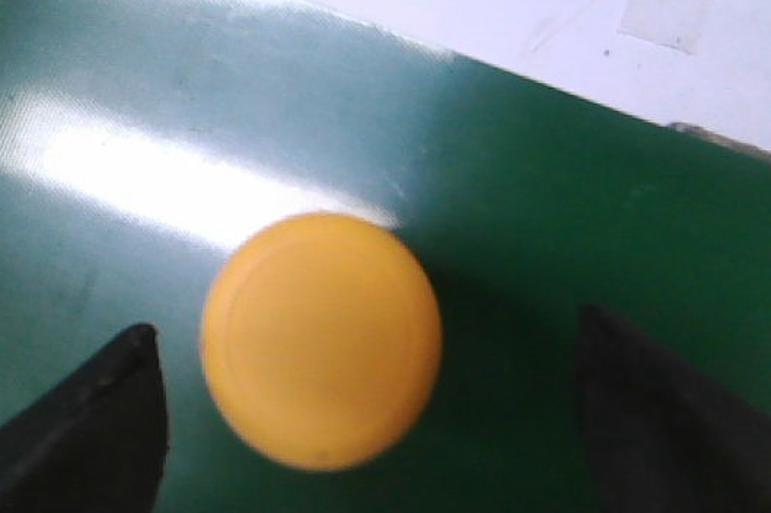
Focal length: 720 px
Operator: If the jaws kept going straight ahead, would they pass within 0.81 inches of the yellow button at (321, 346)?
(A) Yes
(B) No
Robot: (A)
